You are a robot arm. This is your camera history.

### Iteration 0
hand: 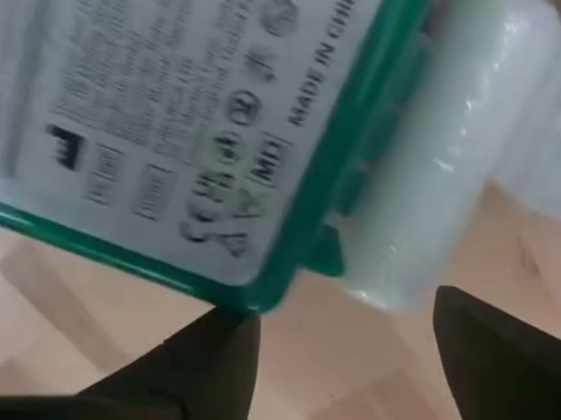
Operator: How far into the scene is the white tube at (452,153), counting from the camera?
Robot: approx. 9.2 cm
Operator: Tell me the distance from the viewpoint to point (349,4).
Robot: approx. 7.1 cm

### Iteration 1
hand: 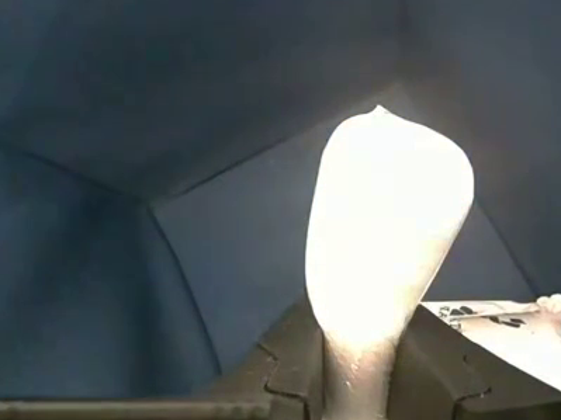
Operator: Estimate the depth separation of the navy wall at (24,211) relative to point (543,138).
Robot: approx. 3.8 cm
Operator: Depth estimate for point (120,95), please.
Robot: approx. 23.1 cm

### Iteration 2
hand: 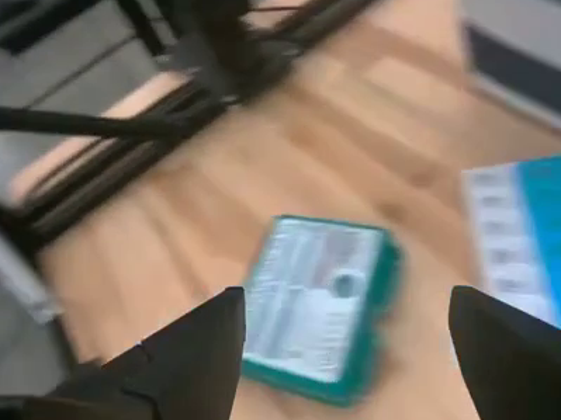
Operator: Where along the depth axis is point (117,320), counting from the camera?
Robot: approx. 48.0 cm

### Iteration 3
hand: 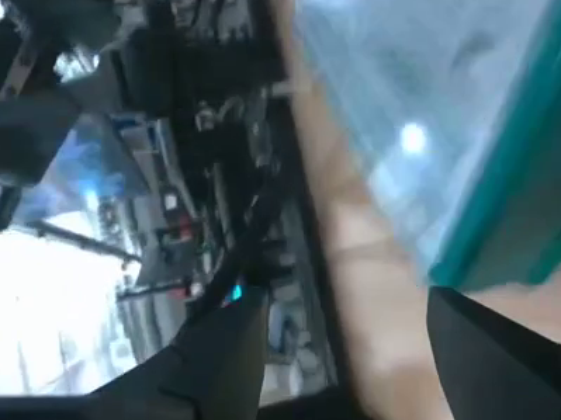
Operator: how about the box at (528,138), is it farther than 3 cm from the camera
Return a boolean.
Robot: true
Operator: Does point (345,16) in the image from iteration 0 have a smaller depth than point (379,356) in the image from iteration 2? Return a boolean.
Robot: true
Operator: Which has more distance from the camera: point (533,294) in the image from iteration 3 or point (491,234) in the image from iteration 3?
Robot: point (533,294) in the image from iteration 3
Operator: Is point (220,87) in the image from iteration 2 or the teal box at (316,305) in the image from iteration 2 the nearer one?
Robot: the teal box at (316,305) in the image from iteration 2
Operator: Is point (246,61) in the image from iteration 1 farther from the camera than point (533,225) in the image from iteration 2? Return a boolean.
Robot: false
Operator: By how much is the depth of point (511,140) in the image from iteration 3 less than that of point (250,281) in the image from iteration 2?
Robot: 31.7 cm
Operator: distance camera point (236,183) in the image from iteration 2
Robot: approx. 54.0 cm
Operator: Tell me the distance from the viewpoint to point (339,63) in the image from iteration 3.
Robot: approx. 15.1 cm
